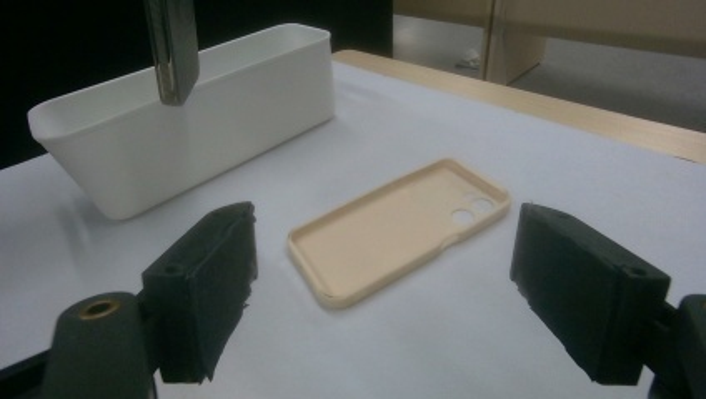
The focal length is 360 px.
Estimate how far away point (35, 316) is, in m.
0.260
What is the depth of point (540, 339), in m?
0.205
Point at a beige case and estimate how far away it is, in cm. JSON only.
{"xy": [378, 236], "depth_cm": 27.9}
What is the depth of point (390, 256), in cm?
26.3
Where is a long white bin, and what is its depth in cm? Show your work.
Position in the image: (139, 148)
Opposite edges: (64, 167), (331, 79)
Apparent span = sqrt((331 - 64)^2 + (167 - 79)^2) = 281 px
True span: about 25.7 cm
Depth = focal length * true span / apparent span = 360 * 25.7 / 281 = 32.9 cm
